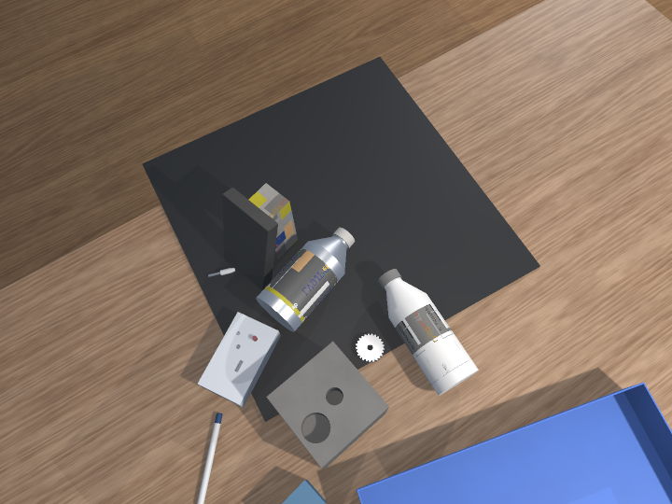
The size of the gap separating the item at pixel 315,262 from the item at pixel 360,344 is 71 mm.
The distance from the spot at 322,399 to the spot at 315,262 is 176 mm.
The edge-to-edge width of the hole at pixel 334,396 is 20 mm.
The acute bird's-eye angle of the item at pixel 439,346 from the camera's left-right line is 60 degrees.
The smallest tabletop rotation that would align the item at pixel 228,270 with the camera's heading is 79 degrees.
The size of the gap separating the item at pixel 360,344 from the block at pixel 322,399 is 22 mm.
